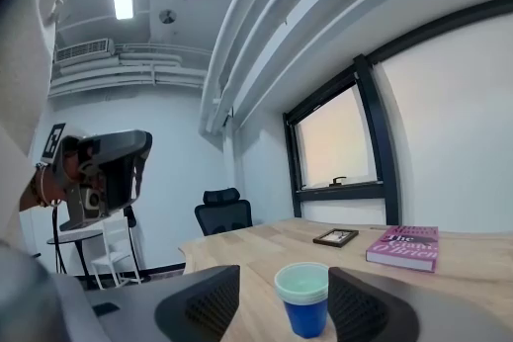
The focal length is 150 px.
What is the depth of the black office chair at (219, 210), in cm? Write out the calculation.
Physical size ≈ 50.5 cm
Endpoints: (196, 215), (249, 204)
Apparent size = √((249 - 196)² + (215 - 204)²) = 54 px
Distance = focal length · physical size / apparent size = 150 · 50.5 / 54 = 140.3 cm
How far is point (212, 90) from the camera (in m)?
1.19
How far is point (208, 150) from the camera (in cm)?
210.6
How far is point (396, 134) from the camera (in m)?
0.72
